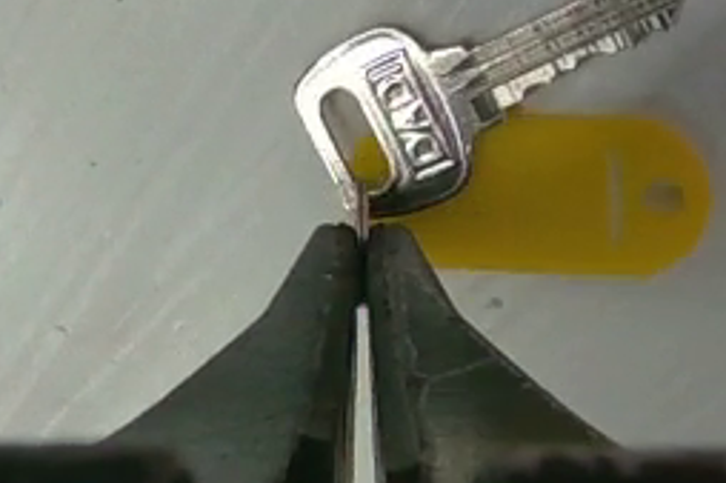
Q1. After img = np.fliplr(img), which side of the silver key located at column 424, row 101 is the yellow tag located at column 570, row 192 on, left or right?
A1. Left.

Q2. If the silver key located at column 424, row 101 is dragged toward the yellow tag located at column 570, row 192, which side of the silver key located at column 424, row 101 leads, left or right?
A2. Right.

